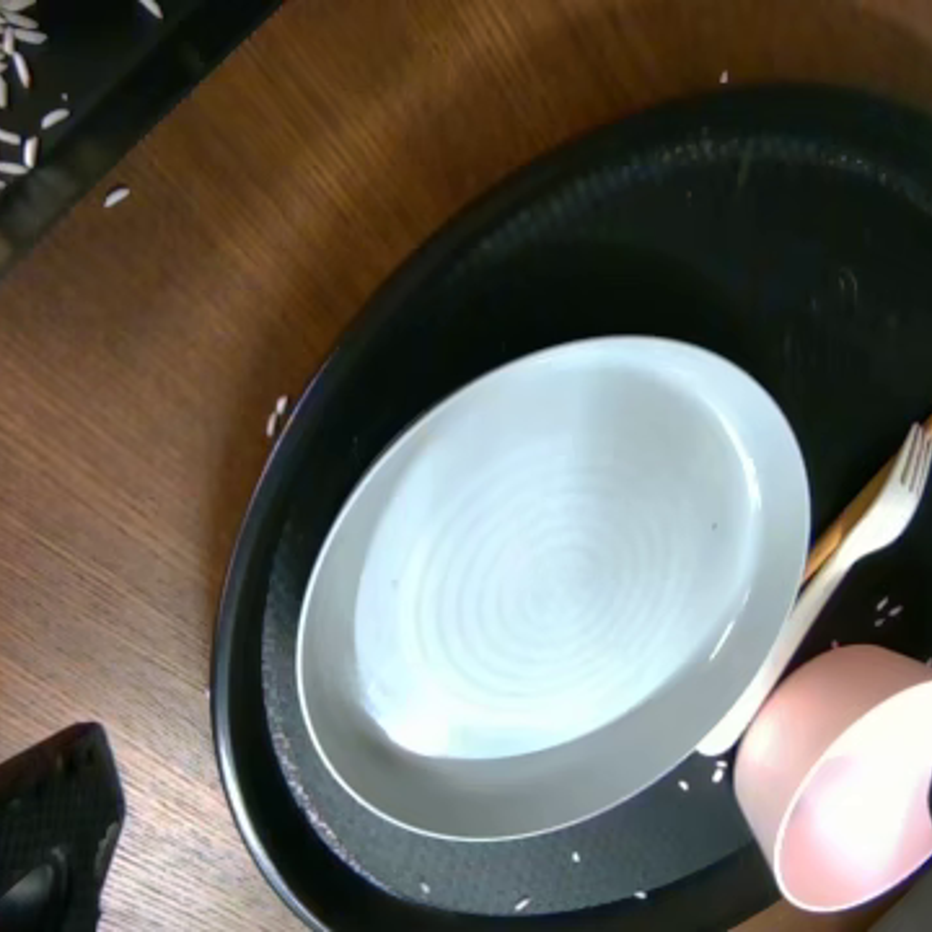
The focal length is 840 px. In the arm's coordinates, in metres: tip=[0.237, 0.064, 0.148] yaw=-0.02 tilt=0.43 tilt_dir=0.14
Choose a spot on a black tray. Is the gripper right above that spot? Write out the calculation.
Black tray: at (775, 223)
Going straight down, the gripper lands at: (304, 402)
Gap right in the image ≈ 0.157 m
Gap up in the image ≈ 0.038 m
Image right, in the arm's axes = (cos(yaw), sin(yaw)) = (cos(-0.02), sin(-0.02)) = (1.000, -0.020)
Image up, in the arm's axes = (-sin(yaw), cos(yaw)) = (0.020, 1.000)
Move = gap right · image right + gap up · image up = 0.157 · (1.000, -0.020) + 0.038 · (0.020, 1.000) = (0.158, 0.035) m
Goal = tip + move = (0.237, 0.064) + (0.158, 0.035) = (0.395, 0.099) m
Distance to move = √(0.158² + 0.035²) = 0.162 m
Lined up (within 0.02 m)? 0.162 ≥ 0.02, so no
